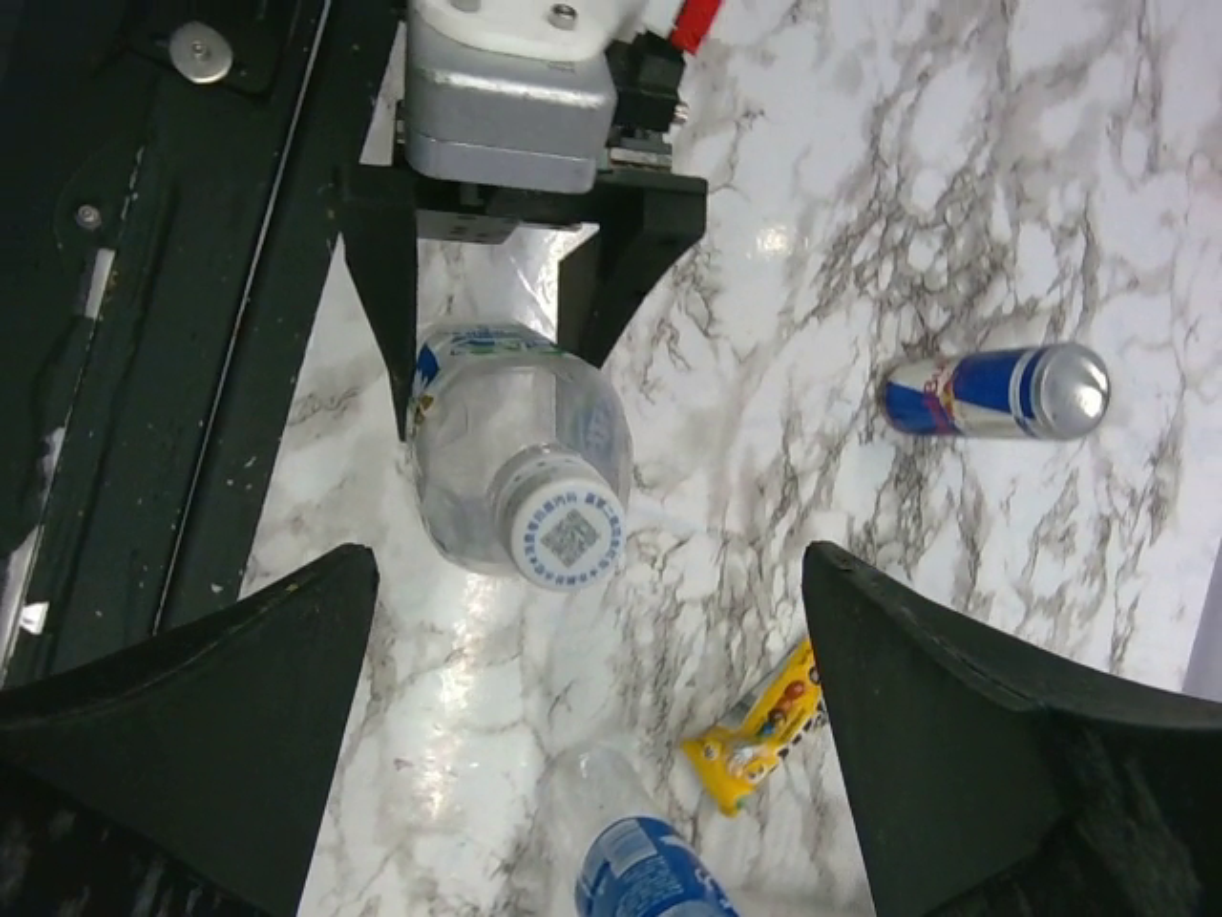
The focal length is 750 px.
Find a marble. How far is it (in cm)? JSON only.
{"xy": [948, 176], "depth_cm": 51.5}
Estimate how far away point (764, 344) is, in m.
0.484
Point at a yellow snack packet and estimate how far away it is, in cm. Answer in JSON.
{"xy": [732, 755], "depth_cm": 45.3}
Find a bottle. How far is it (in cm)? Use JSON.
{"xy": [524, 444], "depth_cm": 20.6}
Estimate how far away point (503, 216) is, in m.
0.252
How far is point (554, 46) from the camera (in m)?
0.149
